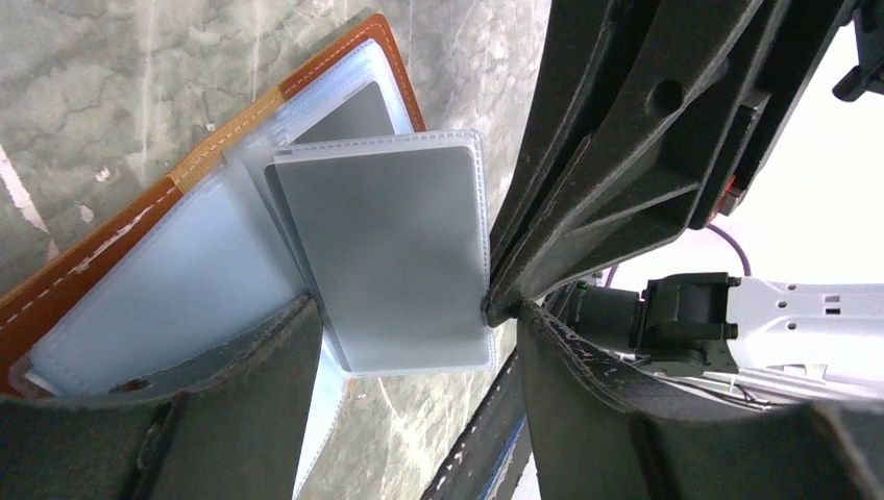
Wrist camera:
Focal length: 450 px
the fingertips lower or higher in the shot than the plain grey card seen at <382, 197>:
lower
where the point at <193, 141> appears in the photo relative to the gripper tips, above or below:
above
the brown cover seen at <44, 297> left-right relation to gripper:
left
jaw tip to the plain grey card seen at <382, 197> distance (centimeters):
5
